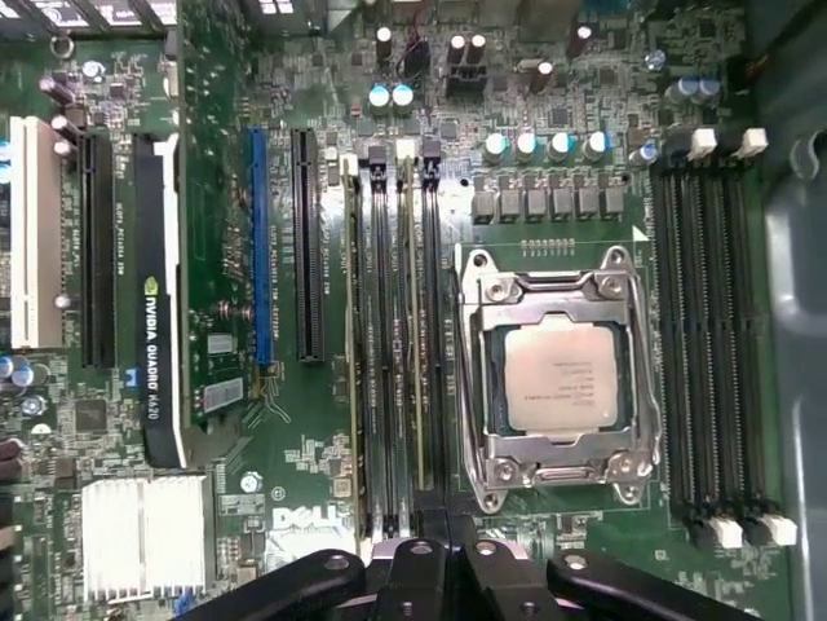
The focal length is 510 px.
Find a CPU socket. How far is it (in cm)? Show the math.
Position in the image: (562, 377)
Edge pixels: (458, 381), (651, 369)
Size in pixels = √((651 - 458)² + (381 - 369)²) = 193 px
Physical size ≈ 7.6 cm
Distance from the camera = focal length × physical size / size in pixels = 510 × 7.6 / 193 = 20.1 cm
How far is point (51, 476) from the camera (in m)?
0.195
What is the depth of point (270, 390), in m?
0.199
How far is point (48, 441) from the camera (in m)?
0.195
